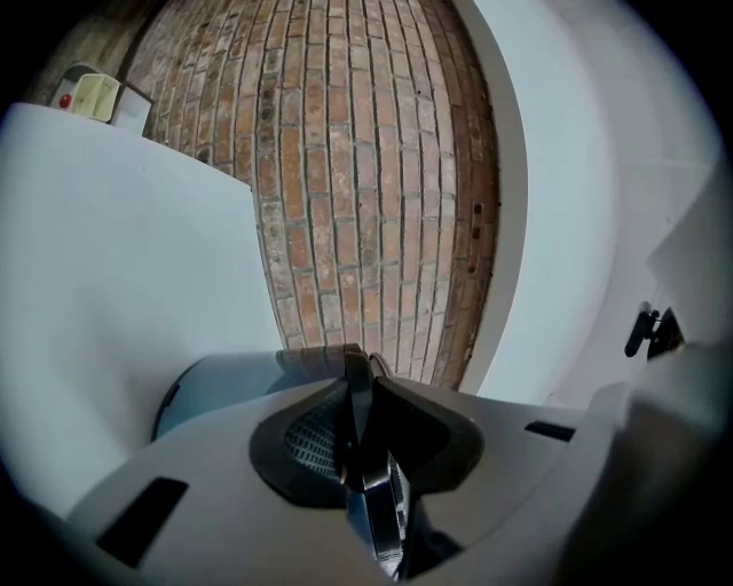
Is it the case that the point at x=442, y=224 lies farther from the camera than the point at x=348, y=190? Yes
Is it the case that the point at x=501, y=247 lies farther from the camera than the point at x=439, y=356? No
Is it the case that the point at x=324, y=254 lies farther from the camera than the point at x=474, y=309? No
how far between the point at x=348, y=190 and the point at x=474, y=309 It comes to 56.8 cm.
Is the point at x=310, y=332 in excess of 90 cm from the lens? No
